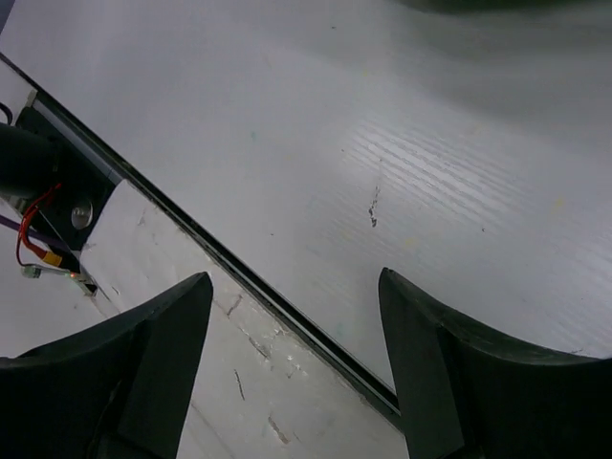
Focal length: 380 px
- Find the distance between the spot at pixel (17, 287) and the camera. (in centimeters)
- 38.6 cm
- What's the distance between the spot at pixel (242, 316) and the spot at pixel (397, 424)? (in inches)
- 4.3 in
